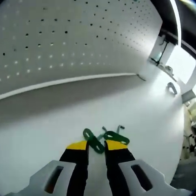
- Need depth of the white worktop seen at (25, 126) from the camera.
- around 10.1 centimeters
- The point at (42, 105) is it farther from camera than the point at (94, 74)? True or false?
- false
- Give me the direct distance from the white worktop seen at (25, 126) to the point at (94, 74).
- around 22.5 centimeters
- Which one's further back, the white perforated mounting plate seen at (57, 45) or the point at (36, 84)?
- the point at (36, 84)
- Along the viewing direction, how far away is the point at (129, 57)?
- around 29.1 centimeters
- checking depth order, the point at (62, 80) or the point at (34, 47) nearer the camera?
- the point at (34, 47)
